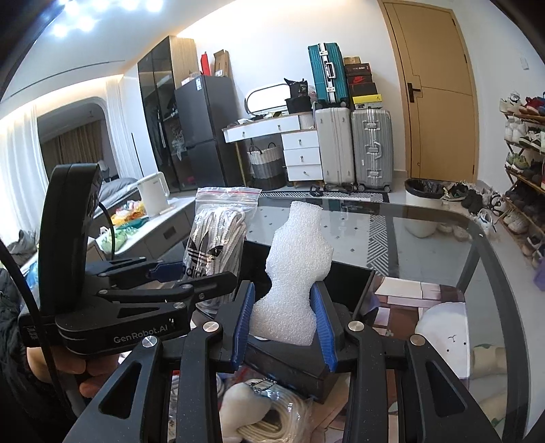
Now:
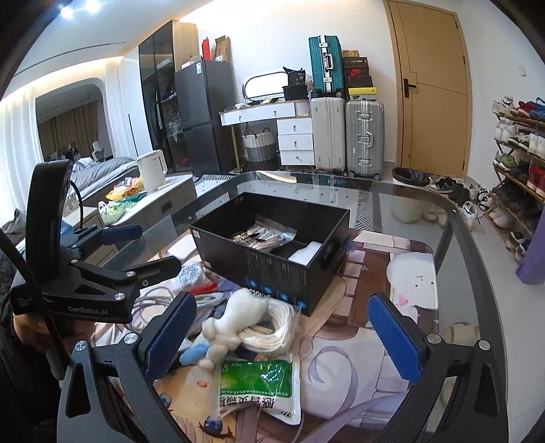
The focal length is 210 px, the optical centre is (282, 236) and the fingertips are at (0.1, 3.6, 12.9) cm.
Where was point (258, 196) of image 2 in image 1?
[264, 248]
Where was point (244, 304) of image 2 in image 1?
[243, 403]
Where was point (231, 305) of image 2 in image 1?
[228, 403]
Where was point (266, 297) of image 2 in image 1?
[271, 385]
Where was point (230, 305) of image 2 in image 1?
[226, 403]
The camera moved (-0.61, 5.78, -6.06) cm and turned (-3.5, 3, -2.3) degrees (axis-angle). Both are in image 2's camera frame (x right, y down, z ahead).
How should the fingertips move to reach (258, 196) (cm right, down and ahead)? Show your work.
In image 1: (264, 248)
Lens distortion: small
Without the rotation = (264, 248) rotated by (3.5, -3, 2.3) degrees = (253, 234)
Disparity in y = 234 − 196 = 38 px
Pixels from centre = 234 − 236 = -2 px
Depth = (focal length × move down − pixels from centre × move ahead) ÷ disparity = (210 × 5.78 − (-2) × (-6.06)) ÷ 38 = (1213.8 − 12.12) ÷ 38 = 1201.68 ÷ 38 = 31.6 cm
Right of the camera = (x − centre x) × depth ÷ focal length = (258 − 282) × 31.6 ÷ 210 = -3.6 cm
Down from the camera = (y − centre y) × depth ÷ focal length = (196 − 236) × 31.6 ÷ 210 = -6.0 cm
Offset = (right, down, depth) − fingertips = (-3.6, -6.0, 31.6) − (0.1, 3.6, 12.9) = (-3.7, -9.6, 18.7) cm
Would closing now pinch that exact spot? no
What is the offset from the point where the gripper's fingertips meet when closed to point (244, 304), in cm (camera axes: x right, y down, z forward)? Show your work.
In image 1: (243, 403)
Lens distortion: too large to triangulate
Depth ≈ 18.6 cm
Right of the camera ≈ -3.5 cm
Down from the camera ≈ 6.3 cm
Offset = (right, down, depth) − fingertips = (-3.5, 6.3, 18.6) − (0.1, 3.6, 12.9) = (-3.6, 2.7, 5.7) cm
Would closing now pinch that exact spot? no
